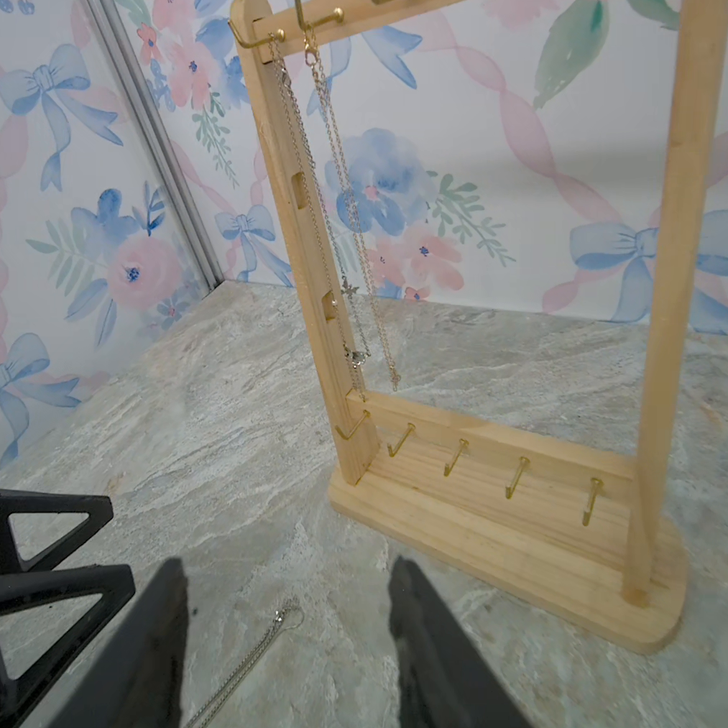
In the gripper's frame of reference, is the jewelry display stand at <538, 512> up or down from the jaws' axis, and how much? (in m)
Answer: down: 0.20
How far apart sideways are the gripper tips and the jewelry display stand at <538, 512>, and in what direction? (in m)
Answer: right: 0.18
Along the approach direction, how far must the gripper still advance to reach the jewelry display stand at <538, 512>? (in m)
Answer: 0.20
